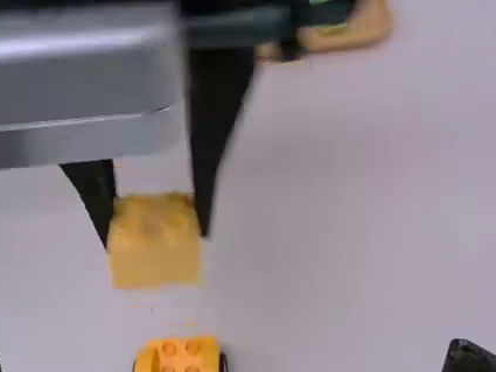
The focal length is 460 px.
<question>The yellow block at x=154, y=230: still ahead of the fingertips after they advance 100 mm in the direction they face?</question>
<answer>No.</answer>
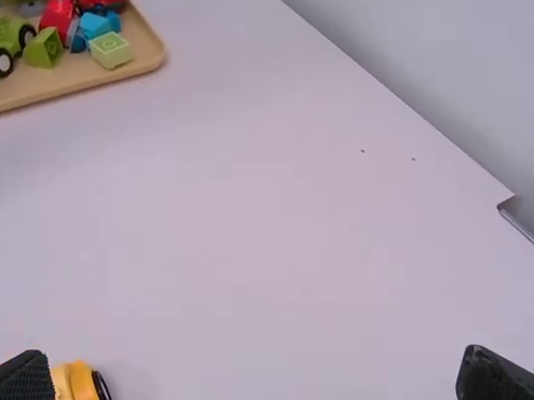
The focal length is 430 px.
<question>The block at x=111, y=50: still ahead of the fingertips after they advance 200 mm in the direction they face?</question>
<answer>Yes.</answer>
